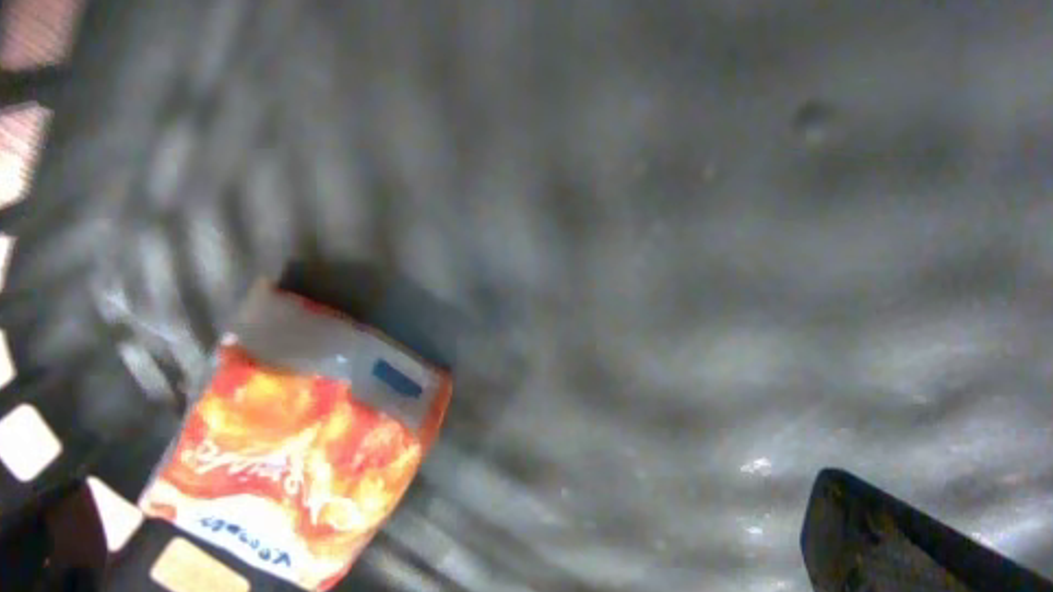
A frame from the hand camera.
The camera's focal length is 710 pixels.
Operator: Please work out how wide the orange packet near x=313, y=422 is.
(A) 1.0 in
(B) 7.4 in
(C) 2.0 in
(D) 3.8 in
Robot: C
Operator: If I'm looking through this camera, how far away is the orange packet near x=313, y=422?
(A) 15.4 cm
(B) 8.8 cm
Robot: A
